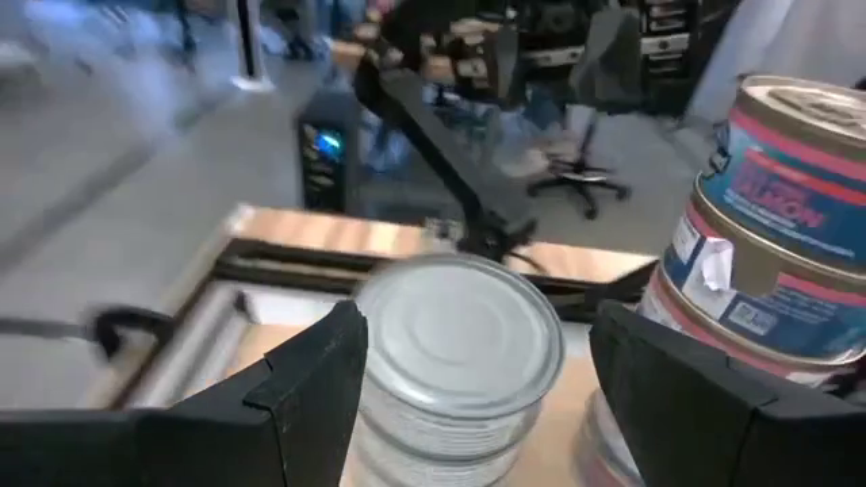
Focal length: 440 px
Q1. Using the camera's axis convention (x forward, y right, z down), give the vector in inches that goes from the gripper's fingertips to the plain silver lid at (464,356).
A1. (2.6, 0.0, 1.0)

